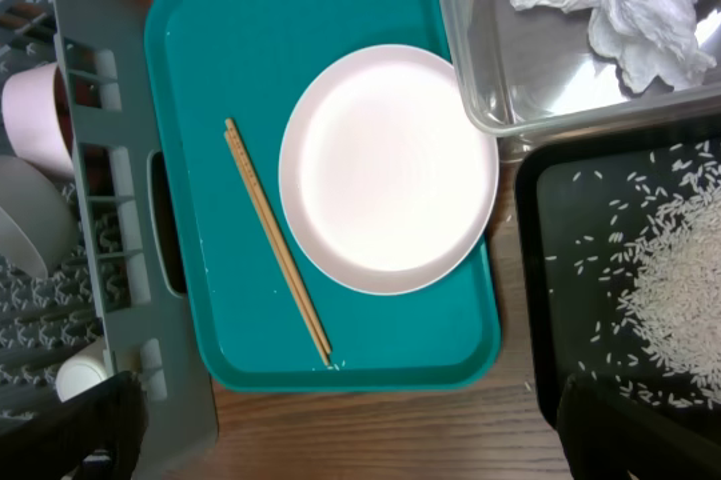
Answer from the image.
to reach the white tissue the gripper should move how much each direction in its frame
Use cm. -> right by 15.3, up by 7.8, forward by 18.3
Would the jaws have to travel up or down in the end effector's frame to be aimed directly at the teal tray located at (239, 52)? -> up
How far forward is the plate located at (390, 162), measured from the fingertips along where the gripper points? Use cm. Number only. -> 27.0
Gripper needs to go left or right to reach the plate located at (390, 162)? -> right
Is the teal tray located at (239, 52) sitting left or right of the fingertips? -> left
